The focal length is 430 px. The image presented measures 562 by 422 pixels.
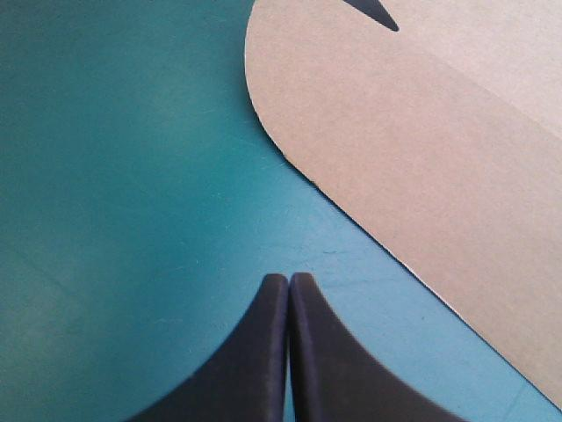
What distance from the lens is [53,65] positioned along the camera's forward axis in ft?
1.029

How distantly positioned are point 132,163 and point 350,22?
0.598ft

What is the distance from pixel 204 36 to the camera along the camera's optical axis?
32.0 cm

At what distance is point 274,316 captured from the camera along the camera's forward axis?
0.093 metres

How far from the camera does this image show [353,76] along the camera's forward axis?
0.295 metres

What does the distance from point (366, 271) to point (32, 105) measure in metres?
0.248

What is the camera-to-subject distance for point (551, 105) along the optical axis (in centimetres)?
27.7

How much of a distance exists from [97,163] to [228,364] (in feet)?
0.767

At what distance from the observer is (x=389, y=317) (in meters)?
0.230

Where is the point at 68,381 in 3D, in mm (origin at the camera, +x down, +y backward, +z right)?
(97, -224, -108)

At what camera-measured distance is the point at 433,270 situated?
24.0 cm

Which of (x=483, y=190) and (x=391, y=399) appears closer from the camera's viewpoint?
(x=391, y=399)

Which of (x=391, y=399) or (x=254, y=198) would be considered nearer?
(x=391, y=399)

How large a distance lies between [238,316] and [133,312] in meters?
0.058

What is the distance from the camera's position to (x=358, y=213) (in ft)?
0.839

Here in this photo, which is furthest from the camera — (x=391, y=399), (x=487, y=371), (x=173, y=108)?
(x=173, y=108)

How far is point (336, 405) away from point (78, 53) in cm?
32.5

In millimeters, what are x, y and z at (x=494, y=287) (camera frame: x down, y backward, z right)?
(52, -234, 115)

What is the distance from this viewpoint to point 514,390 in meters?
0.213

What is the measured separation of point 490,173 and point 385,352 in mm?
122

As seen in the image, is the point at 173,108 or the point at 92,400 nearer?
the point at 92,400

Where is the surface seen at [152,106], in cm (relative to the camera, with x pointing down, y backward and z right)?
(-5.7, -29.5, -8.7)

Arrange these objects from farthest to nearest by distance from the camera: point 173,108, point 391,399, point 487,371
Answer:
point 173,108 > point 487,371 > point 391,399
